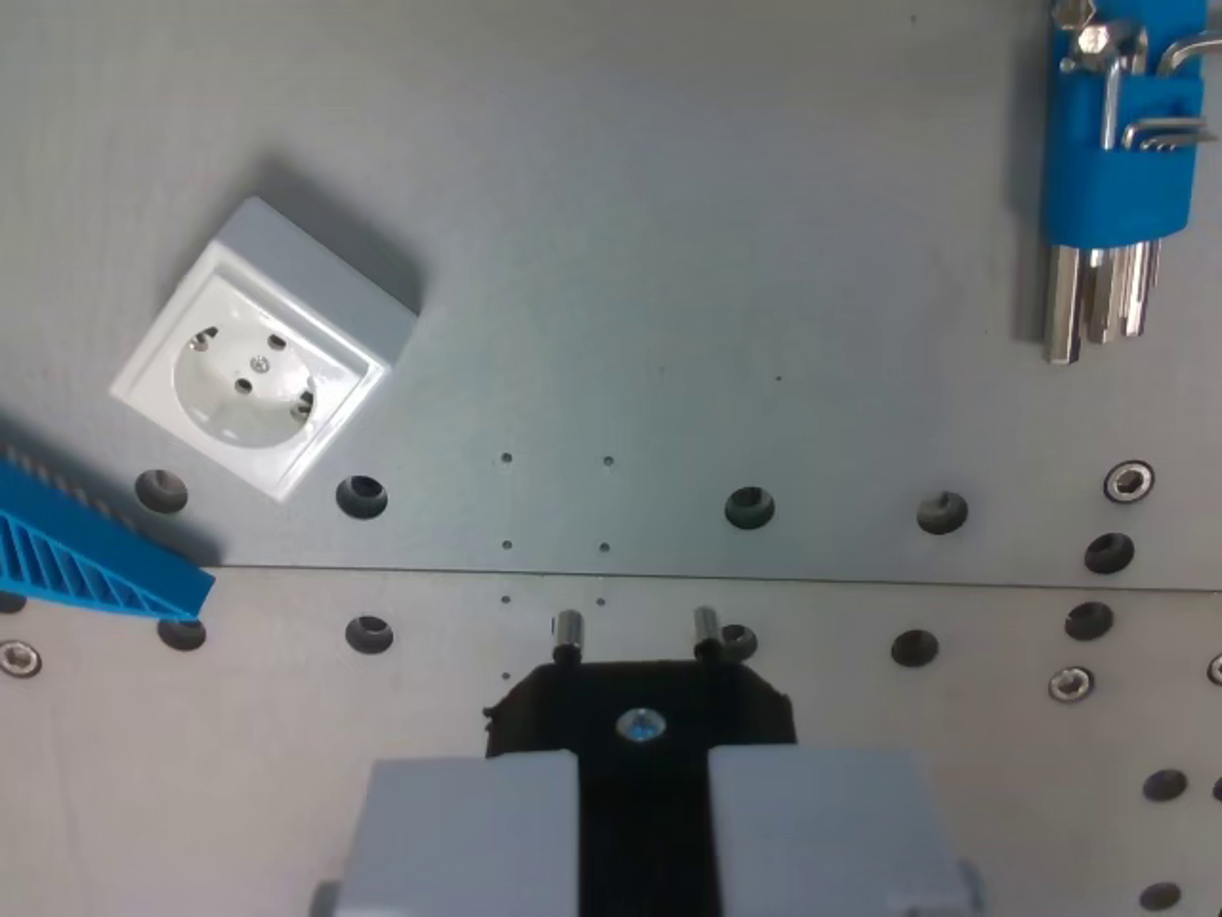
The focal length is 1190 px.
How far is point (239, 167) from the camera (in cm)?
36.2
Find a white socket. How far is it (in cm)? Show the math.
Pixel: (273, 339)
Edges: (195, 448), (335, 257)
Size in pixels = sqrt((335 - 195)^2 + (448 - 257)^2) = 237 px
True size: about 7.2 cm
Distance = focal length * true size / size in pixels = 1190 * 7.2 / 237 = 36.2 cm
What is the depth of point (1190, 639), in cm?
44.9
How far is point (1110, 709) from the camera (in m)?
0.463
